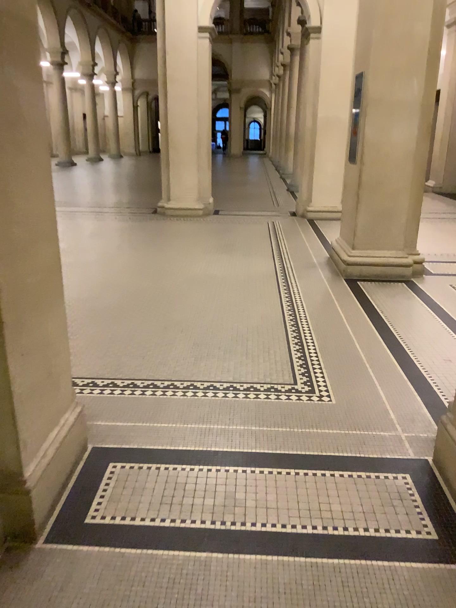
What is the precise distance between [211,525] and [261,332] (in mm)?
2024

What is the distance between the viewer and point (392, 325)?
406cm

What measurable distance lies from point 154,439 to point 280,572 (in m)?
0.97

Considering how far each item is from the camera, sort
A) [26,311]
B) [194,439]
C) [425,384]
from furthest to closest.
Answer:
[425,384]
[194,439]
[26,311]

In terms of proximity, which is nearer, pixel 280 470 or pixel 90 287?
pixel 280 470

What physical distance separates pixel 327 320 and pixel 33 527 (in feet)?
9.19

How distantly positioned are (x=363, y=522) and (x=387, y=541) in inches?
4.7

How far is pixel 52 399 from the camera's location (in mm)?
2115

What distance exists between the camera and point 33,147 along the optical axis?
5.97ft

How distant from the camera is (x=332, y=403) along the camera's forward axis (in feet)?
9.48

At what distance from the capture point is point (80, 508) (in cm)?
206

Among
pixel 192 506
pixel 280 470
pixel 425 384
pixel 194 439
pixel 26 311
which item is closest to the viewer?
pixel 26 311

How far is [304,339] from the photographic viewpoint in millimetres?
3758

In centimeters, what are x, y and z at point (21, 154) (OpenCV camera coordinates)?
(-71, -50, 175)

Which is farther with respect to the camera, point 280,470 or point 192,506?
point 280,470

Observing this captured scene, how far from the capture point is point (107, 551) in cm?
185

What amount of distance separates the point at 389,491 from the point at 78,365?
2.06 meters

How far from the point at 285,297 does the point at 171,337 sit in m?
1.33

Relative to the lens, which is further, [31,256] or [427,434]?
[427,434]

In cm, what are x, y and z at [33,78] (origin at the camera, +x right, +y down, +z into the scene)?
(-69, -78, 180)

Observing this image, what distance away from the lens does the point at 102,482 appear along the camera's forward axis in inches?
86.9

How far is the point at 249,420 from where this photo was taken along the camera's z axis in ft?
8.91

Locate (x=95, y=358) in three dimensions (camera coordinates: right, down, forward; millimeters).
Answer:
(-896, 416, 3420)
